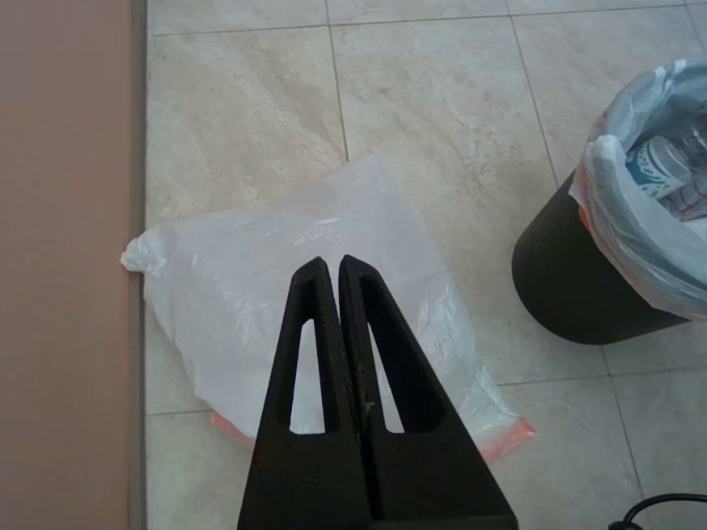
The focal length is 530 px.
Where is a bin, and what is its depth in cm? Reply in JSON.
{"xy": [570, 282], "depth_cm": 58.7}
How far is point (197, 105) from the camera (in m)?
0.826
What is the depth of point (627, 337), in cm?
65.3
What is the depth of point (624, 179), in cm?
46.4
